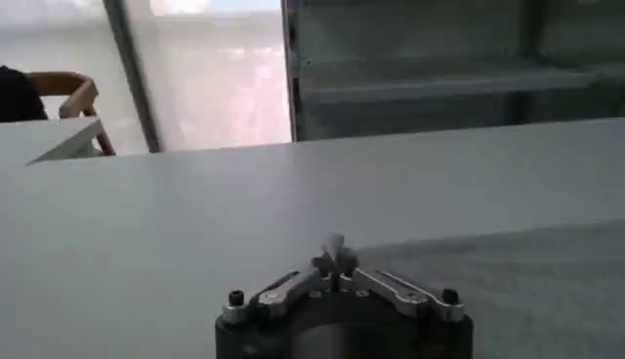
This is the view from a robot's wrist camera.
How far into the scene is the spot at column 294, row 265, counting from the camera?
A: 49 centimeters
B: 23 centimeters
Answer: B
How far into the scene is the spot at column 145, row 28, counting from the camera?
A: 75 centimeters
B: 247 centimeters
C: 136 centimeters
Answer: C
How far into the scene is the grey fabric at column 527, row 282, counting from the camera?
A: 20 centimeters
B: 33 centimeters
Answer: A
